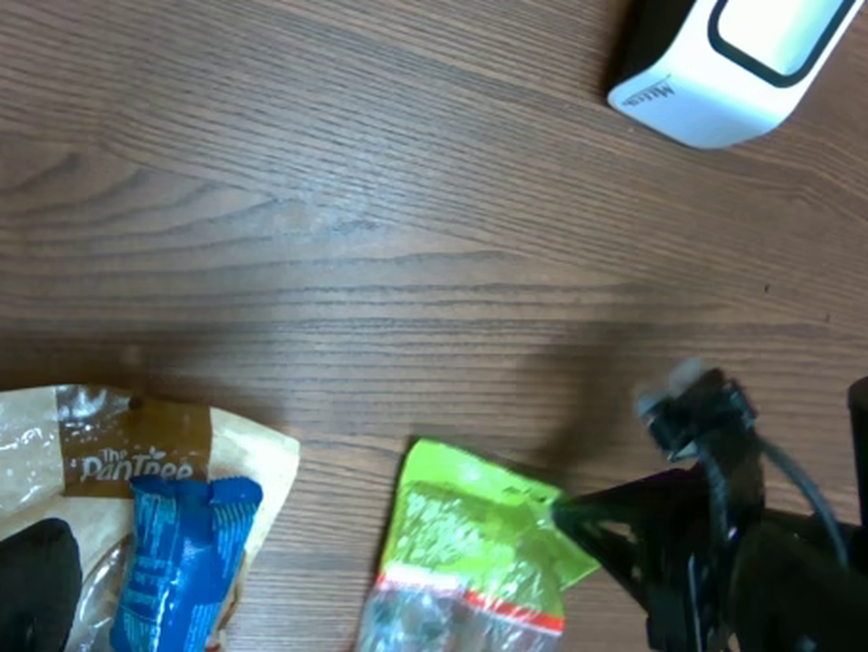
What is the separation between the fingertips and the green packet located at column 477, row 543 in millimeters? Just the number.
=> 308
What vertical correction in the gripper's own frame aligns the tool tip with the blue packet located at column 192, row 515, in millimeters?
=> 117 down
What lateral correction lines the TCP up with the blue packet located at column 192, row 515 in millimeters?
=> 89 to the left
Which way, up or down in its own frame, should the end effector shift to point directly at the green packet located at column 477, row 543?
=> down
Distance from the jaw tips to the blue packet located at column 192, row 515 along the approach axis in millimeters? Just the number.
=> 137
